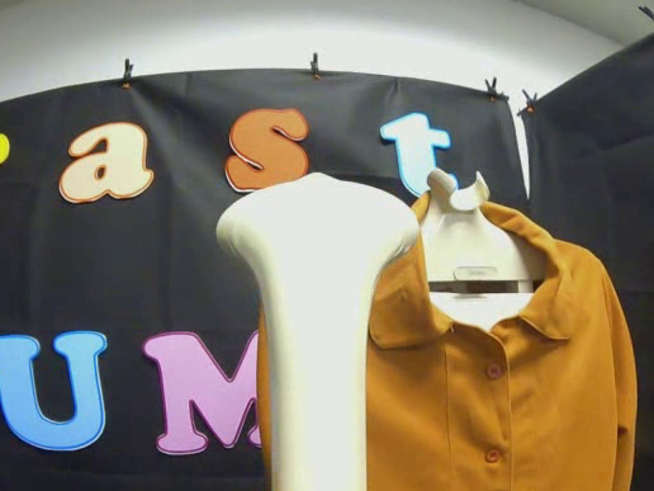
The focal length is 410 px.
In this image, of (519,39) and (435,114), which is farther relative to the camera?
(519,39)

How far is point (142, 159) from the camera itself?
921mm

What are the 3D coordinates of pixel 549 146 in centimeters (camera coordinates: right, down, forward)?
(67.4, -37.9, 112.2)

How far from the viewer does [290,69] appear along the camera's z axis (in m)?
1.094

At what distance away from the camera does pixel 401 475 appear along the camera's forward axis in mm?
316

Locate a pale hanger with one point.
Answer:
(469,250)

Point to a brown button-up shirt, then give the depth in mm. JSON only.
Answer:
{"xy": [517, 401], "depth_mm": 352}

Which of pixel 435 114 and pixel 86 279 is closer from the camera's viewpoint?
pixel 86 279

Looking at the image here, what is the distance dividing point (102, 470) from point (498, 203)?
131.3 centimetres

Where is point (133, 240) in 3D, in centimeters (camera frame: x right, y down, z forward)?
(-43.4, -2.8, 87.2)

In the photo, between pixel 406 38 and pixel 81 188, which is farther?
pixel 406 38

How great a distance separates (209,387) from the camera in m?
0.827

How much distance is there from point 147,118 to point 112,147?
12.3 centimetres

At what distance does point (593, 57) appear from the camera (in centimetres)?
153.8

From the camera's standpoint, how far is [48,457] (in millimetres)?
688

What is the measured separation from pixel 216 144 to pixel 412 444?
891 mm

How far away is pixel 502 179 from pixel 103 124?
3.650 ft

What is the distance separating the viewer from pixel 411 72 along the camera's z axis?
47.51 inches

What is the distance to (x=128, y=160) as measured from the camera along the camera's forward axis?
912 mm
